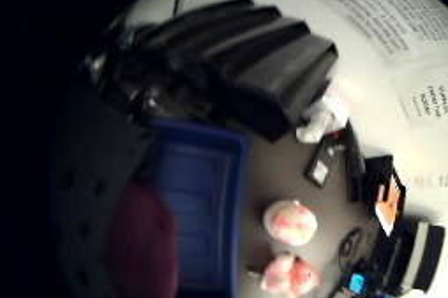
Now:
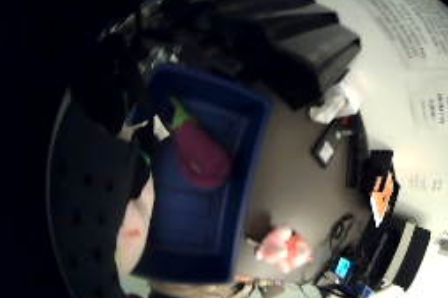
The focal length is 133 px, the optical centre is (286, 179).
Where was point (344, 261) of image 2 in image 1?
[357, 277]
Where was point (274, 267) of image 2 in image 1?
[278, 296]
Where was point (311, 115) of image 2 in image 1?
[298, 137]
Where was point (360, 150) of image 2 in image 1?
[355, 165]
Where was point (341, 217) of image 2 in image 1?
[347, 233]
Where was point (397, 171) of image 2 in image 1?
[400, 174]
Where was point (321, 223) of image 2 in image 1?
[326, 243]
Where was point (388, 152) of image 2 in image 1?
[387, 157]
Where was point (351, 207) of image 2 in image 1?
[357, 220]
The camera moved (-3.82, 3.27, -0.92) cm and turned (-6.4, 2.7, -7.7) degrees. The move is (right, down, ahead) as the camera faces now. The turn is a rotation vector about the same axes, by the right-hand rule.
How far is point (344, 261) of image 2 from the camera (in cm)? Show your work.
Same point in image 1: (357, 277)
Lens distortion: too large to triangulate
Estimated depth ≈ 56.1 cm
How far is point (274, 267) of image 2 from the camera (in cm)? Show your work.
Same point in image 1: (278, 296)
Lens distortion: too large to triangulate
Estimated depth ≈ 37.9 cm
